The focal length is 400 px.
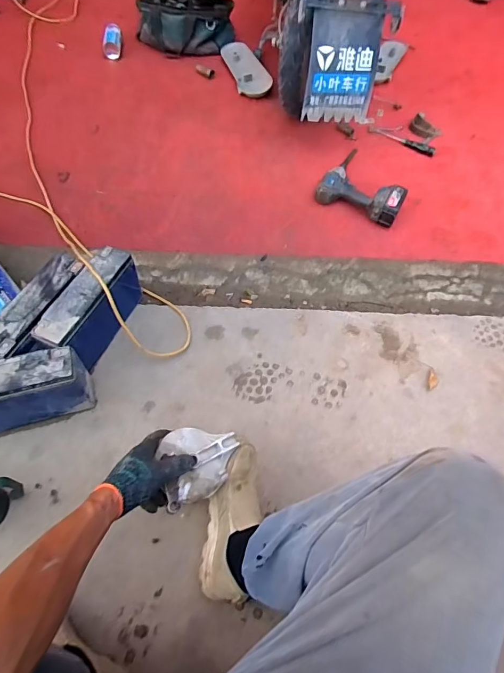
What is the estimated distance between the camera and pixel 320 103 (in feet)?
3.918

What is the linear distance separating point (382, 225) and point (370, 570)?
1.027 m

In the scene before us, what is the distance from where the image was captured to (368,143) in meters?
1.356

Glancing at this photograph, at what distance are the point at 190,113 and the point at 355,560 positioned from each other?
1.518 meters

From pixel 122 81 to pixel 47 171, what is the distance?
0.551 m

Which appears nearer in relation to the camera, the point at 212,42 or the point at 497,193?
the point at 497,193

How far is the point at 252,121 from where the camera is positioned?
1414 mm

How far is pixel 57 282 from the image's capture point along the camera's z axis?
909 millimetres

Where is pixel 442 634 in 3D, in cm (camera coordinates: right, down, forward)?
(17.6, 27.6, 38.4)

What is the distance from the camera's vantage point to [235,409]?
0.963 meters

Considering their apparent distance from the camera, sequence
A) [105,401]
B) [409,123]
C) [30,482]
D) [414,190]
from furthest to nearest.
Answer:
[409,123], [414,190], [105,401], [30,482]

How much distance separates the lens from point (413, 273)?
1177 millimetres

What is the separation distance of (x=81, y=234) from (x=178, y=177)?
1.123 ft

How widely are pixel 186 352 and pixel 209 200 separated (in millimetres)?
481

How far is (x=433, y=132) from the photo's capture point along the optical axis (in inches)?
57.11

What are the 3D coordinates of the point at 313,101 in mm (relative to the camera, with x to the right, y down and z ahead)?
(183, -700, 1183)

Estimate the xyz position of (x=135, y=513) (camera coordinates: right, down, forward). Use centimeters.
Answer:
(-23.8, 36.0, 83.6)

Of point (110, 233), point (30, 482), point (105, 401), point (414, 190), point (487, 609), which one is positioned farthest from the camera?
point (414, 190)

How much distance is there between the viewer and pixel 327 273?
3.803 ft

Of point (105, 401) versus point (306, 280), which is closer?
point (105, 401)

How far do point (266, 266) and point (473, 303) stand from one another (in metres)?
0.605

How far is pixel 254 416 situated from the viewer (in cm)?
95.9
